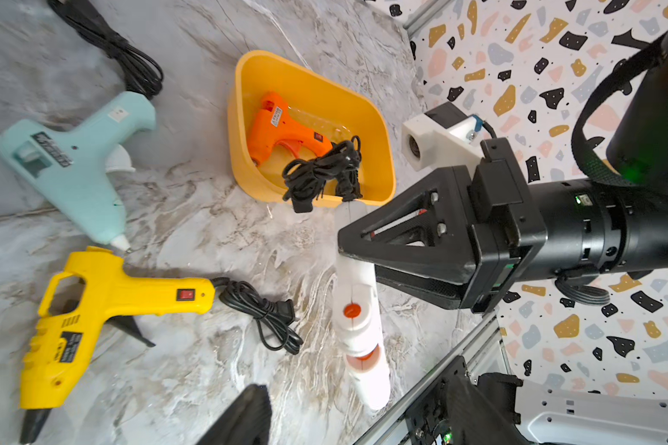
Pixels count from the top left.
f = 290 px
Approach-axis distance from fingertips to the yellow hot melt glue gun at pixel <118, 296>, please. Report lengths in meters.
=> 0.124
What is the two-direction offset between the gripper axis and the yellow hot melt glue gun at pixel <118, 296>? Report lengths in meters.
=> 0.195 left and 0.060 down
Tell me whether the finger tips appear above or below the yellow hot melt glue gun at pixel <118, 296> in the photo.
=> below
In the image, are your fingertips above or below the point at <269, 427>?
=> above
